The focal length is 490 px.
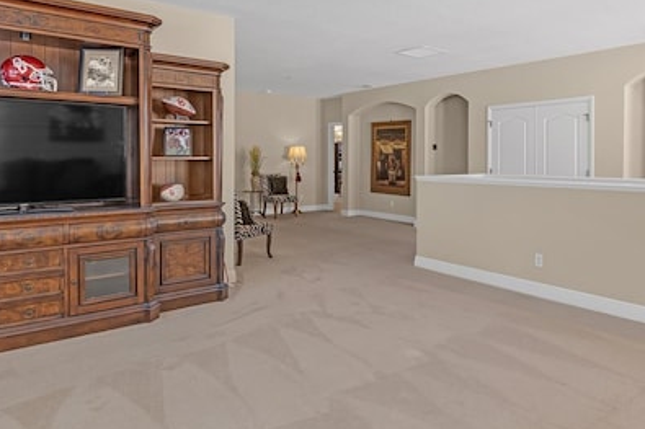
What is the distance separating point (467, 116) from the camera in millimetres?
8290

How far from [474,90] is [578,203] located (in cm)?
389

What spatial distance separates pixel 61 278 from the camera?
371 centimetres

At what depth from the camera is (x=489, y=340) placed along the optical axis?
11.0 ft

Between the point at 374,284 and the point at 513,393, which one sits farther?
the point at 374,284

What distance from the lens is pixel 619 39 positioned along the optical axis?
16.8 ft

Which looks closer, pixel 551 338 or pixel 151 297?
pixel 551 338

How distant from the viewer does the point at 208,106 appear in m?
4.62

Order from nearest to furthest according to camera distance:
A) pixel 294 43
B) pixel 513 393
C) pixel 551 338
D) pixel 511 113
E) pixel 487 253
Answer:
pixel 513 393 → pixel 551 338 → pixel 487 253 → pixel 294 43 → pixel 511 113

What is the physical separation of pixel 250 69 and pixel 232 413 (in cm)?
599

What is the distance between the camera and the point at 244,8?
449 cm

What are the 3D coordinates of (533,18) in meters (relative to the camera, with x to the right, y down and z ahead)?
(2.08, -1.93, 4.46)

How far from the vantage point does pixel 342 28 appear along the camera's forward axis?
509 centimetres

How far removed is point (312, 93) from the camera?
33.9 ft

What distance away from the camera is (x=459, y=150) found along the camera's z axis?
333 inches

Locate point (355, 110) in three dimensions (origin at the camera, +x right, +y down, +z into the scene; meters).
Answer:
(0.70, -2.18, 10.02)

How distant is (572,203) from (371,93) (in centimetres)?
613

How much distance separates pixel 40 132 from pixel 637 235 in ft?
14.9

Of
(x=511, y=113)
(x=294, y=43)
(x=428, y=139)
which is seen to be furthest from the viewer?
(x=428, y=139)

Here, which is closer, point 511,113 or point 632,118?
point 632,118

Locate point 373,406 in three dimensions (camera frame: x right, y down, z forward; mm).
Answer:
(270, 964, 2562)

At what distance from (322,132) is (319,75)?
3264mm

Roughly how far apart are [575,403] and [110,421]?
2291 millimetres
